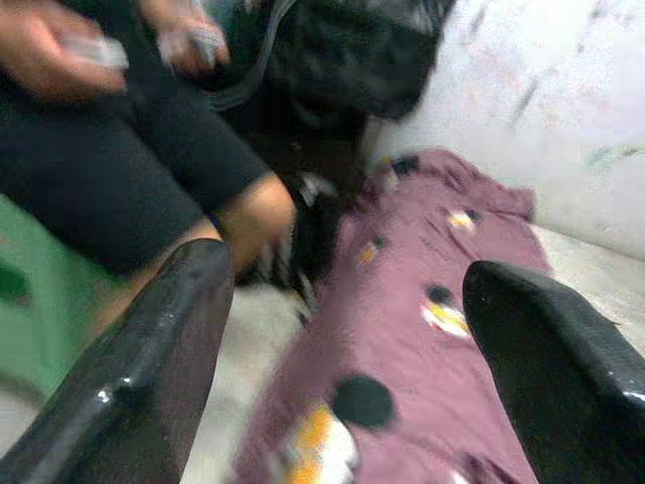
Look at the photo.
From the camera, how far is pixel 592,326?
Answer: It's about 7 centimetres away.
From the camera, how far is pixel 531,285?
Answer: It's about 8 centimetres away.
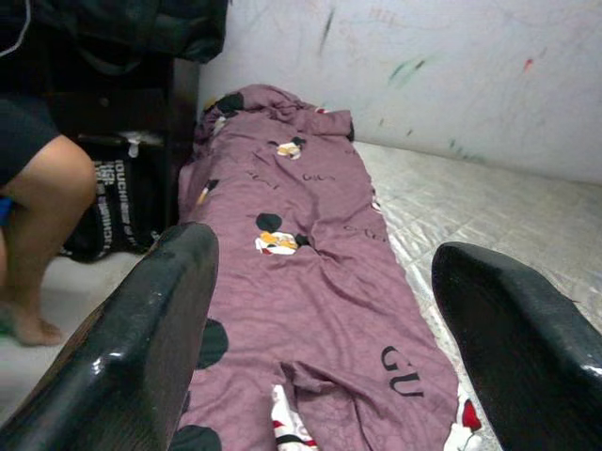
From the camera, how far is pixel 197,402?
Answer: It's about 45 centimetres away.
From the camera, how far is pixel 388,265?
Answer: It's about 72 centimetres away.
